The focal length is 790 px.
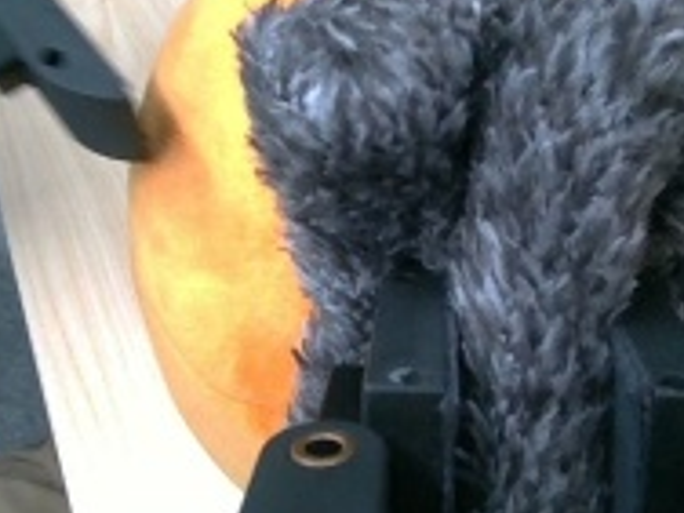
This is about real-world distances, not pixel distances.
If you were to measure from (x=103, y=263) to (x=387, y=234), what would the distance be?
24.0cm

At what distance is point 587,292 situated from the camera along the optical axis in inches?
2.98

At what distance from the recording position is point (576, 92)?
0.07 meters

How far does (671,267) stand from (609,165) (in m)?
0.02

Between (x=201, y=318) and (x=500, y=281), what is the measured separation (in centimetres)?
7.9

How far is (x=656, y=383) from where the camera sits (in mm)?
68

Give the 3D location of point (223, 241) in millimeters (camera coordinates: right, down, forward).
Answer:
(-20, -2, 138)

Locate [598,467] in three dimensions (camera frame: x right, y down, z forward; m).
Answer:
(0.026, 0.021, 0.076)

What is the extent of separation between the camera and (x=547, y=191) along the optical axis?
0.08 m

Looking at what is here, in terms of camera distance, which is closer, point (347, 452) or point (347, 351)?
point (347, 452)

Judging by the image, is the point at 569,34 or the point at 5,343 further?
the point at 5,343

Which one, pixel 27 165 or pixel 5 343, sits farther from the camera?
pixel 5 343

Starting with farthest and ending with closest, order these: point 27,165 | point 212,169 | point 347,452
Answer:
1. point 27,165
2. point 212,169
3. point 347,452

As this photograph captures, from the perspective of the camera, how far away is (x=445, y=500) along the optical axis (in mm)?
72

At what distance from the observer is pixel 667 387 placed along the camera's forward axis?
6.8 centimetres

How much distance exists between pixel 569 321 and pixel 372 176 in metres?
0.02

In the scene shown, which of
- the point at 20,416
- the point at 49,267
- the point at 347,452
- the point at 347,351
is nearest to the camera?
the point at 347,452

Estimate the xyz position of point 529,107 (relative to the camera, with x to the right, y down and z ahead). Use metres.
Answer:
(0.018, -0.014, 0.075)

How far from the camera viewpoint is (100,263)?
308 millimetres

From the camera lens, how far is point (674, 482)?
6.9 centimetres

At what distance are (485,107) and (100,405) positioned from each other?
217mm

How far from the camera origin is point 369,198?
83mm
